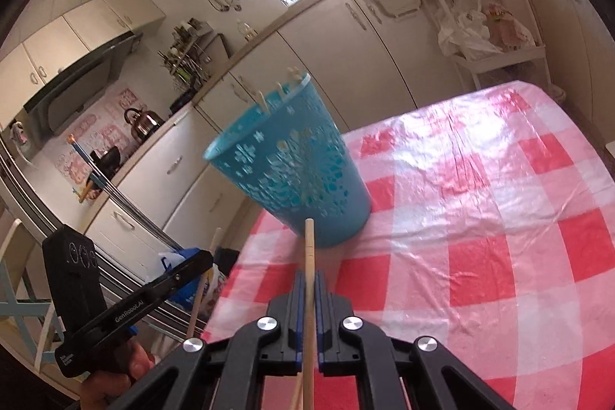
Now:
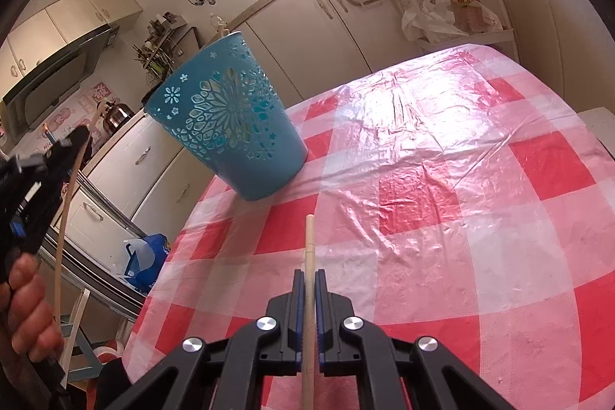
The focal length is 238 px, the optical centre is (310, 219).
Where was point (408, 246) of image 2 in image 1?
[472, 319]
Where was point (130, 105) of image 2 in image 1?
[159, 112]
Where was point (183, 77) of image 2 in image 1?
[258, 136]
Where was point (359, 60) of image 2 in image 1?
[394, 75]
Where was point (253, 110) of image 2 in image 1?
[329, 169]
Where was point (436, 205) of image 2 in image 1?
[497, 282]
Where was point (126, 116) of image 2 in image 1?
[155, 124]
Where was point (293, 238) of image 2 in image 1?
[368, 299]
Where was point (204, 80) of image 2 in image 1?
[282, 140]
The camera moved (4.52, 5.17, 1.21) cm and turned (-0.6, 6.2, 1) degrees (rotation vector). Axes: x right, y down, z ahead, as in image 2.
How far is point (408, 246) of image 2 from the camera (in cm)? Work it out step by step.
Match in image 1: (472, 319)
Lens distortion: too large to triangulate
Depth by eye ≈ 12.8 cm
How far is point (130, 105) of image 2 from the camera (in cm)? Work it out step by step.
Match in image 1: (159, 112)
Lens distortion: too large to triangulate
Depth by eye ≈ 132.3 cm
